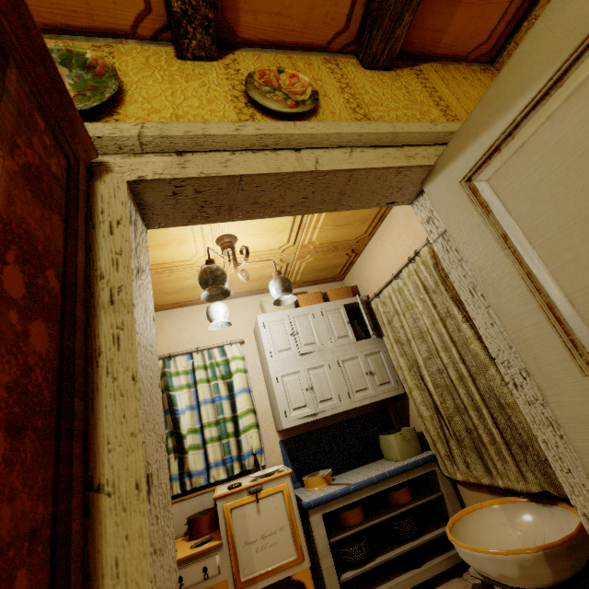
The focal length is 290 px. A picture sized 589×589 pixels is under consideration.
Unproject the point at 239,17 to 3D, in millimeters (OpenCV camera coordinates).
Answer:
(-226, -1146, 1217)

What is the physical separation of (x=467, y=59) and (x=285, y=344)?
8.15 feet

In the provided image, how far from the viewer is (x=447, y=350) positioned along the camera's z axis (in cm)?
228

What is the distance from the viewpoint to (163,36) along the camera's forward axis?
1.21 meters

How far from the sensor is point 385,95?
1353mm

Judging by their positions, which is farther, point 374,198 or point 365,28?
point 365,28

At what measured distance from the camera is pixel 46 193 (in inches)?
22.1

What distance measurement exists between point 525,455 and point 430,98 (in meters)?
2.06

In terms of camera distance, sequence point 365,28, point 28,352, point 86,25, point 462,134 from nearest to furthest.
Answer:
point 28,352 → point 462,134 → point 86,25 → point 365,28

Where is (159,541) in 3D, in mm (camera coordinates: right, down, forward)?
(-262, 480, 572)

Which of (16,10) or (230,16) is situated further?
(230,16)

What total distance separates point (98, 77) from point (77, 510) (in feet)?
4.17

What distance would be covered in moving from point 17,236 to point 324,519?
3202 millimetres

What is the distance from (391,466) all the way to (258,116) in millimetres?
2843

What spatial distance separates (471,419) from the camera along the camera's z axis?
2.14 meters

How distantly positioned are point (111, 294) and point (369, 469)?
2.84m

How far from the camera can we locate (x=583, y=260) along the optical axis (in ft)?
2.42

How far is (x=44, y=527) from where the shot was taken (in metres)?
0.40

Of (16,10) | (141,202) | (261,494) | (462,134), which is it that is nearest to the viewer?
(16,10)

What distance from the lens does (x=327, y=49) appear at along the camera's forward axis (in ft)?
4.63

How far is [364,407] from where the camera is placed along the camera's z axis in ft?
10.9

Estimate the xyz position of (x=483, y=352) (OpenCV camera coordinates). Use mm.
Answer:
(1217, 370, 1896)

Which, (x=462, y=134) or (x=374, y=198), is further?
(x=374, y=198)
